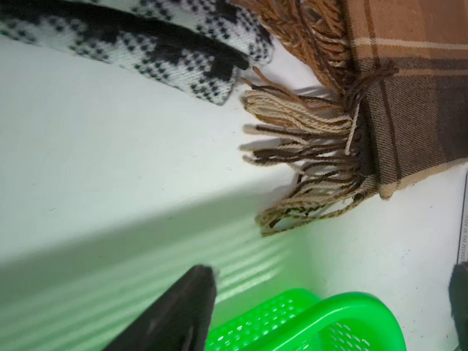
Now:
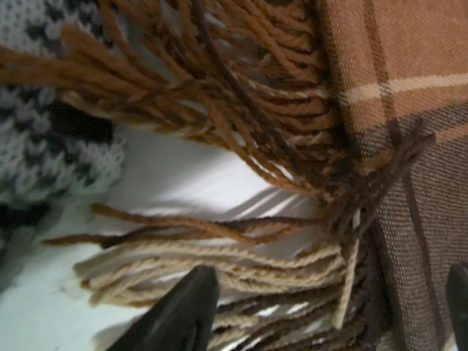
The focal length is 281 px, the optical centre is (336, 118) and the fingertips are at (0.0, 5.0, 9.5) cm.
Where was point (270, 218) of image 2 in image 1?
[318, 98]
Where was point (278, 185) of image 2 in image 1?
[322, 83]
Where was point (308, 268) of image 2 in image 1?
[333, 124]
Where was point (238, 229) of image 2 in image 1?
[304, 100]
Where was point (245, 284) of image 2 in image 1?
[303, 126]
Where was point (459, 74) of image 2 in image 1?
[416, 41]
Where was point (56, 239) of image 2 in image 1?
[242, 77]
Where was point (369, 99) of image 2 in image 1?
[365, 44]
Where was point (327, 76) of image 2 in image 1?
[345, 34]
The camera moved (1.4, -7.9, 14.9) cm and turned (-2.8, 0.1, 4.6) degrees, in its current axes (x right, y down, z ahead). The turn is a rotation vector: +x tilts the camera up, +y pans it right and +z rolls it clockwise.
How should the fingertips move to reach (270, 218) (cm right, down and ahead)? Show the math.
In image 1: (318, 98)
Lens distortion: small
Corrected for the turn = (318, 98) rotated by (2.8, -0.1, -4.6) degrees = (315, 86)
Shift in y = 86 - 218 = -132 px
Pixels from centre = 86 - 118 = -32 px
Depth = (focal length * move down - pixels from centre * move ahead) / shift = (281 * (-7.9) - (-32) * 14.9) / (-132) = (-2219.9 - (-476.8)) / (-132) = -1743.1 / (-132) = 13.2 cm
Right of the camera ≈ -3.1 cm
Down from the camera ≈ 4.4 cm
Offset = (right, down, depth) - fingertips = (-3.1, 4.4, 13.2) - (0.0, 5.0, 9.5) = (-3.1, -0.6, 3.7) cm
Would the fingertips close on that exact spot? no
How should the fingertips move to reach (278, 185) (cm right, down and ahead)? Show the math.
In image 1: (322, 83)
Lens distortion: small
Corrected for the turn = (322, 83) rotated by (2.8, -0.1, -4.6) degrees = (318, 70)
Shift in y = 70 - 185 = -115 px
Pixels from centre = 70 - 118 = -48 px
Depth = (focal length * move down - pixels from centre * move ahead) / shift = (281 * (-7.9) - (-48) * 14.9) / (-115) = (-2219.9 - (-715.2)) / (-115) = -1504.7 / (-115) = 13.1 cm
Right of the camera ≈ -2.7 cm
Down from the camera ≈ 2.9 cm
Offset = (right, down, depth) - fingertips = (-2.7, 2.9, 13.1) - (0.0, 5.0, 9.5) = (-2.7, -2.1, 3.6) cm
Would the fingertips close on that exact spot? no
